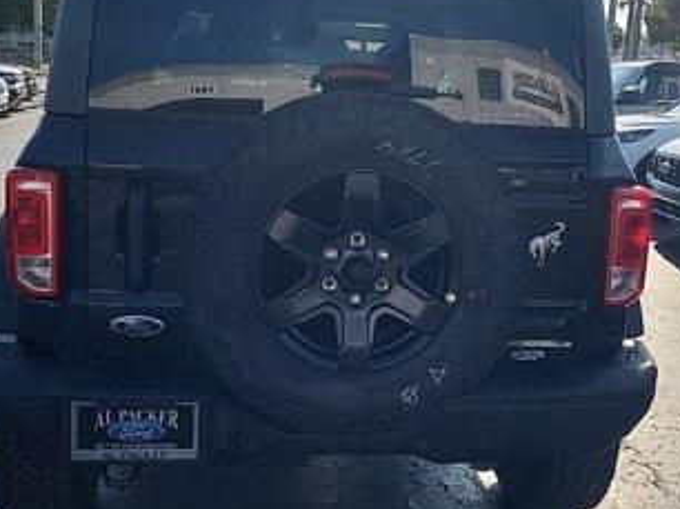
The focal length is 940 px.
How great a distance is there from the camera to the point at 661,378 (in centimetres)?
523

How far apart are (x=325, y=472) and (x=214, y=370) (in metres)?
1.62

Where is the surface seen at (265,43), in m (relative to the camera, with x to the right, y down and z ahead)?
(-0.23, -0.65, 2.90)

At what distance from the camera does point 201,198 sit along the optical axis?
94.8 inches

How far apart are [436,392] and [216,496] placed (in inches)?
57.8

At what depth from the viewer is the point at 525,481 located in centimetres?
346

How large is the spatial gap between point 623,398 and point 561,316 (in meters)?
0.30

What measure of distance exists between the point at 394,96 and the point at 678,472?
2.46 m

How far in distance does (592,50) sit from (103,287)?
170 cm

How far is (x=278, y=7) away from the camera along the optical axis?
290cm

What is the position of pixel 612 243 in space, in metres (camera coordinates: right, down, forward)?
(0.83, -0.03, 2.87)

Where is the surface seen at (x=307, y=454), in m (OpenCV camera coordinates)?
(-0.09, 0.58, 2.70)

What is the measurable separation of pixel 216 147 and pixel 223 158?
245mm

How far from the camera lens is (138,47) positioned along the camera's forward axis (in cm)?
277

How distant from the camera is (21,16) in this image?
192ft

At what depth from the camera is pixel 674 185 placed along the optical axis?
8928 mm

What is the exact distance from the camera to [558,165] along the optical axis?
285 cm

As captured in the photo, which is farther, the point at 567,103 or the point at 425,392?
the point at 567,103

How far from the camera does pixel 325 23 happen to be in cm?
296

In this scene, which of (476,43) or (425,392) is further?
(476,43)
